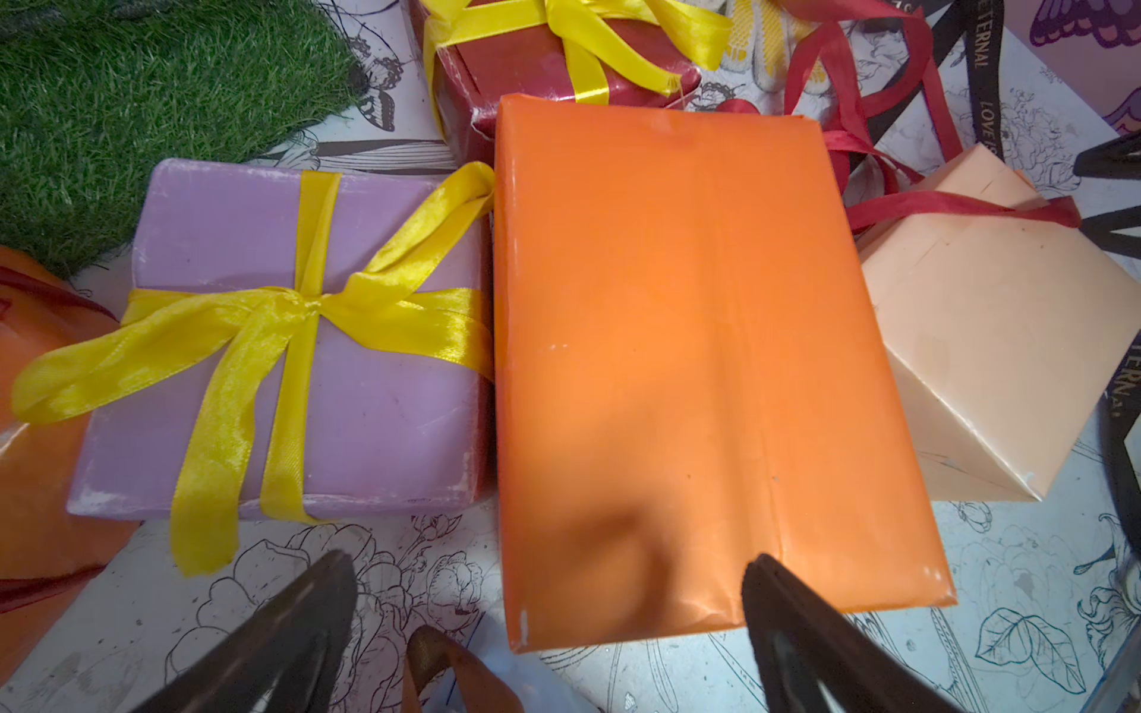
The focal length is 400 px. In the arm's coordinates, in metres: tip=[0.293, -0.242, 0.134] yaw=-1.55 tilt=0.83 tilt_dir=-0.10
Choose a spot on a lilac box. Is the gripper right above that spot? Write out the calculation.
Lilac box: pixel (398, 409)
Spot straight below the gripper: (544, 565)
Error right in the picture ≈ -0.050 m
Error up in the picture ≈ 0.045 m
Picture right, in the arm's axes = (cos(yaw), sin(yaw)) = (cos(-1.55), sin(-1.55)) = (0.021, -1.000)
Picture up, in the arm's axes = (-sin(yaw), cos(yaw)) = (1.000, 0.021)
Move = error right · picture right + error up · picture up = -0.050 · (0.021, -1.000) + 0.045 · (1.000, 0.021) = (0.044, 0.051) m
New position = tip + move = (0.293, -0.242) + (0.044, 0.051) = (0.337, -0.191) m
Length of the move = √(0.044² + 0.051²) = 0.067 m
Lined up (within 0.02 m)? 0.067 ≥ 0.02, so no
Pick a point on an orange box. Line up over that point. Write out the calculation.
Orange box: pixel (703, 426)
Spot straight below the gripper: (544, 565)
Error right in the picture ≈ 0.050 m
Error up in the picture ≈ 0.036 m
Picture right, in the arm's axes = (cos(yaw), sin(yaw)) = (cos(-1.55), sin(-1.55)) = (0.021, -1.000)
Picture up, in the arm's axes = (-sin(yaw), cos(yaw)) = (1.000, 0.021)
Move = error right · picture right + error up · picture up = 0.050 · (0.021, -1.000) + 0.036 · (1.000, 0.021) = (0.037, -0.049) m
New position = tip + move = (0.293, -0.242) + (0.037, -0.049) = (0.330, -0.291) m
Length of the move = √(0.037² + (-0.049)²) = 0.061 m
Lined up to begin with (within 0.02 m)? 0.061 ≥ 0.02, so no
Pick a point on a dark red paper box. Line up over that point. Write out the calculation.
Dark red paper box: pixel (517, 63)
Spot straight below the gripper: (544, 565)
Error right in the picture ≈ -0.012 m
Error up in the picture ≈ 0.210 m
Picture right, in the arm's axes = (cos(yaw), sin(yaw)) = (cos(-1.55), sin(-1.55)) = (0.021, -1.000)
Picture up, in the arm's axes = (-sin(yaw), cos(yaw)) = (1.000, 0.021)
Move = error right · picture right + error up · picture up = -0.012 · (0.021, -1.000) + 0.210 · (1.000, 0.021) = (0.210, 0.016) m
New position = tip + move = (0.293, -0.242) + (0.210, 0.016) = (0.503, -0.226) m
Length of the move = √(0.210² + 0.016²) = 0.211 m
Lined up to begin with (within 0.02 m)? 0.211 ≥ 0.02, so no
